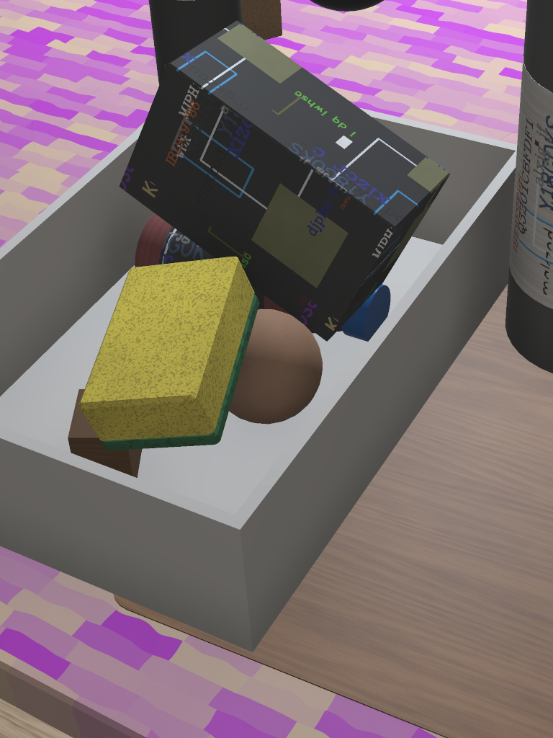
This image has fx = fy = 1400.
<question>I want to know how far pixel column 230, row 434 is from the camera.</question>
<answer>Roughly 68.2 cm from the viewpoint.</answer>
<question>depth from camera for the sponge @ column 171, row 355</question>
<answer>The sponge @ column 171, row 355 sits about 61.2 cm away.</answer>
<question>how about the ball @ column 277, row 370, is it farther than 100 cm from the camera</question>
<answer>no</answer>
<question>How distant is the ball @ column 277, row 370 from the box @ column 280, row 176?</question>
<answer>Roughly 8.9 cm.</answer>
<question>Say how far pixel column 299, row 179 is from the sponge @ column 171, row 355.</question>
<answer>Looks like 9.7 cm.</answer>
<question>So how far is pixel column 186, row 346 from pixel column 2, row 492?</question>
<answer>Approximately 10.2 cm.</answer>
<question>Measure pixel column 331, row 171 to pixel column 39, row 410, straight line.</question>
<answer>Close to 19.7 cm.</answer>
<question>Estimate the distance that separates pixel column 23, row 348 and pixel column 230, row 434.</question>
<answer>I get 12.1 cm.</answer>
